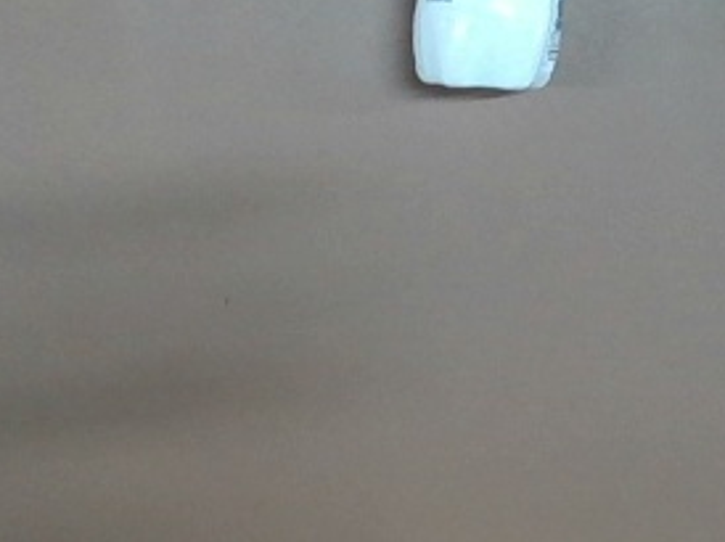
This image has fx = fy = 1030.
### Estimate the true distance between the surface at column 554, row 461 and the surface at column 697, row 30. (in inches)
10.4 in

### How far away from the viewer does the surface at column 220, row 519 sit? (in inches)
24.8 in

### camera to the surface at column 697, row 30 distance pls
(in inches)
22.7 in

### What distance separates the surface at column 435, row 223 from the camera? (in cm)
59.3 cm

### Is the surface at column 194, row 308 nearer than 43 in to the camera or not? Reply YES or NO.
YES

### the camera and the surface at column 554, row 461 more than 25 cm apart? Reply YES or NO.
YES

